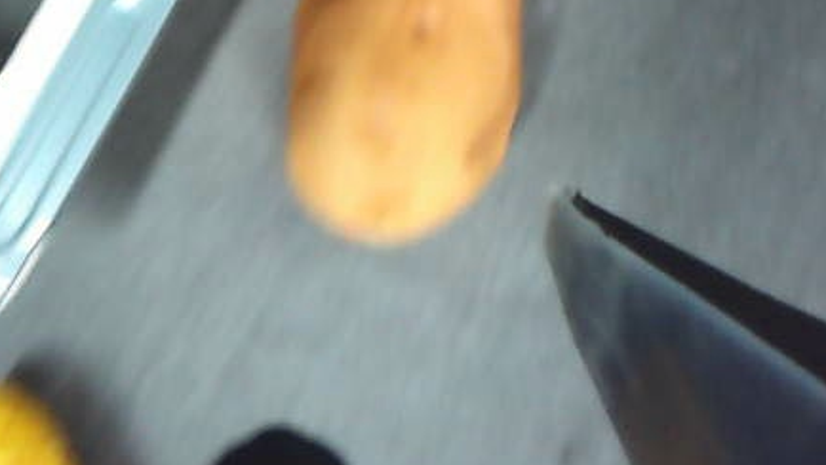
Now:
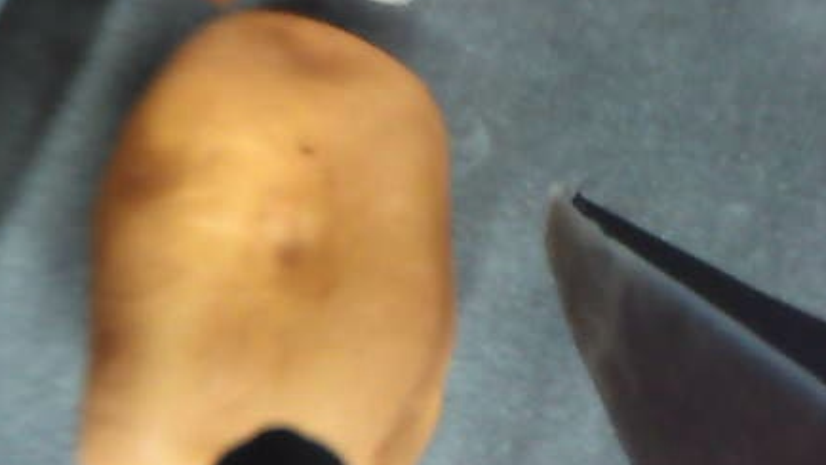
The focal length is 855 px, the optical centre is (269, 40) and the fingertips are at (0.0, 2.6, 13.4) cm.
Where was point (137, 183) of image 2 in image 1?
out of view
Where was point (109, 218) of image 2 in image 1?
[310, 10]
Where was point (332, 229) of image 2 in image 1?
[446, 18]
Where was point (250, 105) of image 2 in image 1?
out of view
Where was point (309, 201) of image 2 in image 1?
[433, 0]
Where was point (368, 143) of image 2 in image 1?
out of view
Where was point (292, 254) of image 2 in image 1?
[421, 32]
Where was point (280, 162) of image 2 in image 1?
out of view
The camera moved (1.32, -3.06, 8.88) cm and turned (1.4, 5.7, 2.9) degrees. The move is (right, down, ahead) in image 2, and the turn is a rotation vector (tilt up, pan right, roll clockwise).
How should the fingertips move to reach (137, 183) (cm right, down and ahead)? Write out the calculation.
Match in image 1: out of view, so can't triangulate
Estimated depth ≈ 13.8 cm
Right of the camera = (x - centre x) · depth / focal length = (137 - 269) · 13.8 / 855 = -2.1 cm
Down from the camera = (y - centre y) · depth / focal length = (183 - 40) · 13.8 / 855 = 2.3 cm
From the fingertips = (right, down, depth) - fingertips = (-2.1, 2.3, 13.8) - (0.0, 2.6, 13.4) = (-2.1, -0.3, 0.4) cm
Would closing now pinch that exact spot? maybe
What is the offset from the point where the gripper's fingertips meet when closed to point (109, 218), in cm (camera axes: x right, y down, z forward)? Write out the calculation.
Match in image 1: (310, 10)
Lens distortion: small
Without the rotation = (310, 10) rotated by (-1.4, -5.7, -2.9) degrees = (224, 31)
Disparity in y = 31 - 218 = -187 px
Pixels from centre = 31 - 40 = -9 px
Depth = (focal length · move down - pixels from centre · move ahead) / disparity = (855 · (-3.06) - (-9) · 8.88) / (-187) = (-2616.3 - (-79.92)) / (-187) = -2536.38 / (-187) = 13.6 cm
Right of the camera = (x - centre x) · depth / focal length = (109 - 269) · 13.6 / 855 = -2.5 cm
Down from the camera = (y - centre y) · depth / focal length = (218 - 40) · 13.6 / 855 = 2.8 cm
From the fingertips = (right, down, depth) - fingertips = (-2.5, 2.8, 13.6) - (0.0, 2.6, 13.4) = (-2.5, 0.2, 0.2) cm
Would closing now pinch that exact spot? maybe
